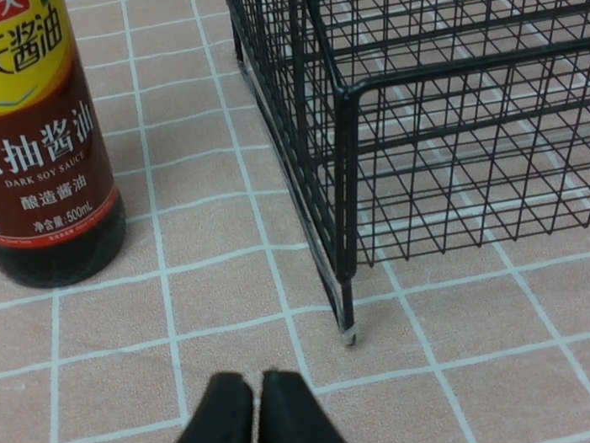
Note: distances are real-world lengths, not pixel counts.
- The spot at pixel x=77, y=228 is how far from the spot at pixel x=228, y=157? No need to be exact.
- about 4in
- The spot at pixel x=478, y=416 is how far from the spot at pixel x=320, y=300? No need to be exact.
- about 3in
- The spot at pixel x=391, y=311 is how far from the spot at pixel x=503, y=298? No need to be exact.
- about 2in
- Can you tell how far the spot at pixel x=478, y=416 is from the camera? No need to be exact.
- about 11in
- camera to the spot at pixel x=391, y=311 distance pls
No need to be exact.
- about 13in
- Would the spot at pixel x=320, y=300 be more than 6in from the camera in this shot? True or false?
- true
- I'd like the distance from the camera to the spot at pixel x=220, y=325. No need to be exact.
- about 12in
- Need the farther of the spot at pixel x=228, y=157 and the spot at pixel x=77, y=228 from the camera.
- the spot at pixel x=228, y=157
